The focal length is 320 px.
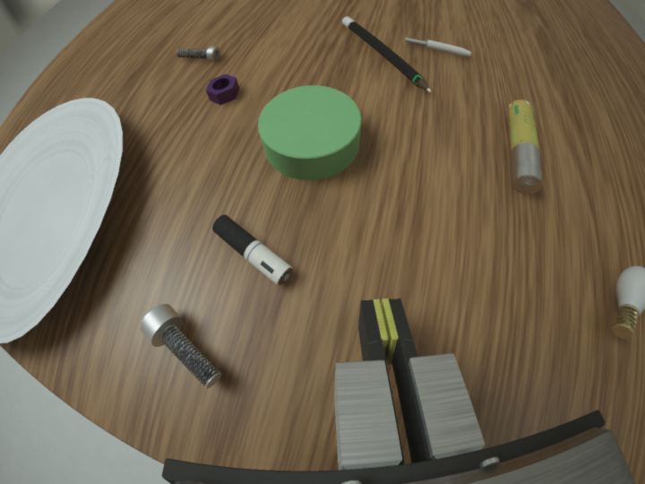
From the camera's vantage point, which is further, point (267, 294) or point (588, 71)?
point (588, 71)

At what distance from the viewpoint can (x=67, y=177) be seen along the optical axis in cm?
17.6

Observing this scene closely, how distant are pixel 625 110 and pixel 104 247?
0.446 metres

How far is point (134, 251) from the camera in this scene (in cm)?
15.6

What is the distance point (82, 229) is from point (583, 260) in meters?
0.291

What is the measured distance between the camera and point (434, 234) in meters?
0.153

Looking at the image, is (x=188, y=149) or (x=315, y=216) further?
(x=188, y=149)

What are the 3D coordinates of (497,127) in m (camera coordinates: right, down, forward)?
(0.115, -0.075, 0.180)

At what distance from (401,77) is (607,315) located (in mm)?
203

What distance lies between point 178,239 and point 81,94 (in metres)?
0.215

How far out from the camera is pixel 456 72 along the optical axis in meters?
0.202

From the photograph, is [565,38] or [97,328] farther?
[565,38]

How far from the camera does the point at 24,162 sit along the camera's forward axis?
0.596 ft

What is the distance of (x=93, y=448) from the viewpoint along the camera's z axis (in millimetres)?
680

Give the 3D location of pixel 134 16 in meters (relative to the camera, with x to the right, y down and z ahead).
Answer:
(-0.230, -0.276, 0.277)

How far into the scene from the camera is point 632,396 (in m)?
0.109

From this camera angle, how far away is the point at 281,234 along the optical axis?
0.512ft
